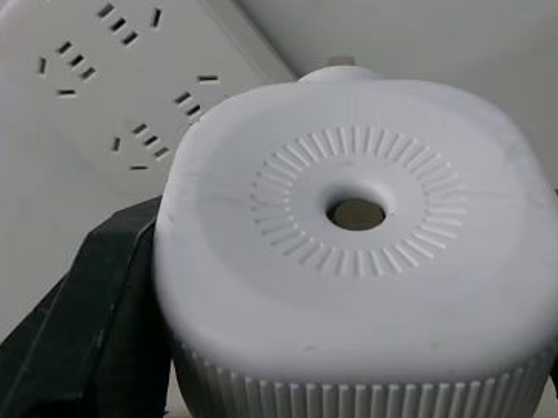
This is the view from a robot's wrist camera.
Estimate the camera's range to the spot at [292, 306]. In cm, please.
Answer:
7 cm
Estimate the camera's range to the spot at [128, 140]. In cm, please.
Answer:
24 cm
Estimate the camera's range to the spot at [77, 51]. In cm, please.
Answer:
22 cm
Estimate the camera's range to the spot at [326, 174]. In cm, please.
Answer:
9 cm
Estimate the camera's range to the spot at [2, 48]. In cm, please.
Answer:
23 cm
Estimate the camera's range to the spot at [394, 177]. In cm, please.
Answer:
9 cm
